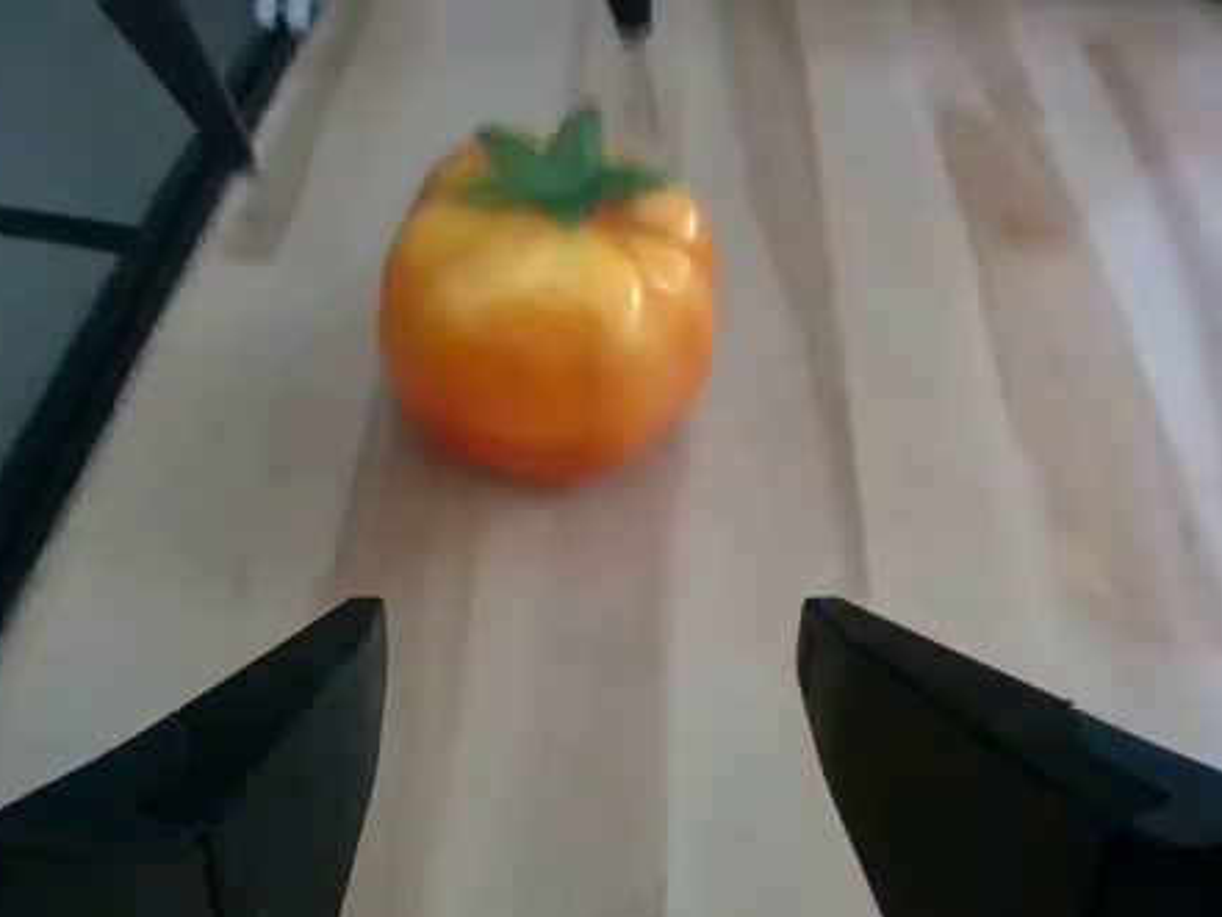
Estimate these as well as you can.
The image puts the tomato located at (550, 292) at a depth of 17.7 cm.
The tomato located at (550, 292) has a width of 7.4 cm.
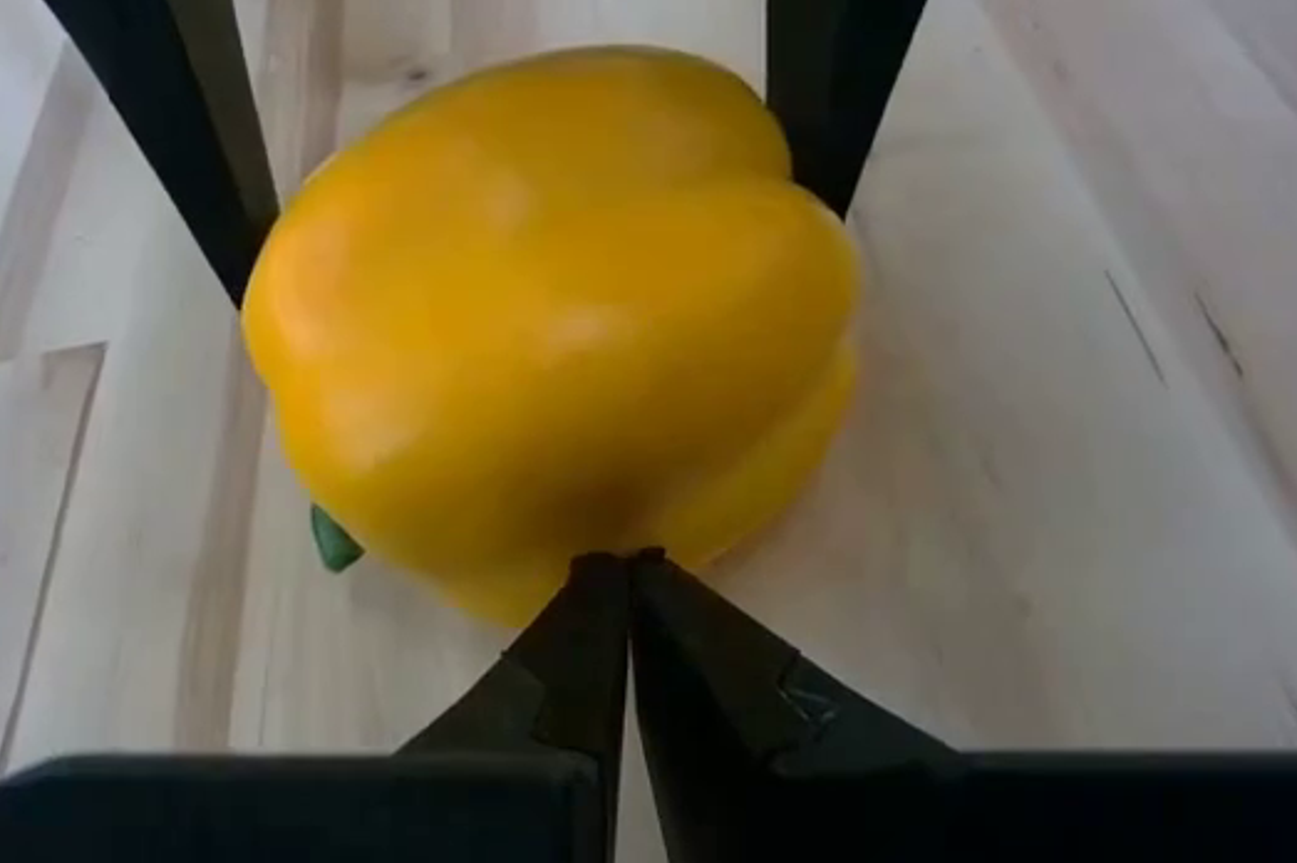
The image puts the ribbed orange pumpkin-shaped pepper located at (551, 298) at a depth of 8.6 cm.
The ribbed orange pumpkin-shaped pepper located at (551, 298) has a width of 6.9 cm.
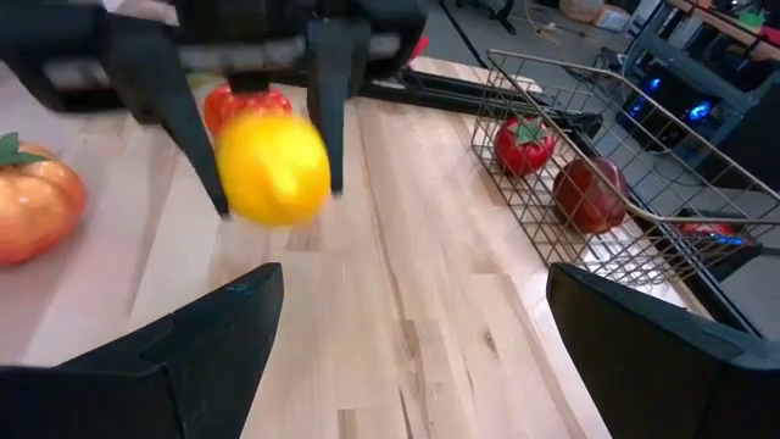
The image puts the yellow lemon located at (272, 156) at a depth of 15.9 cm.
The yellow lemon located at (272, 156) has a width of 4.6 cm.
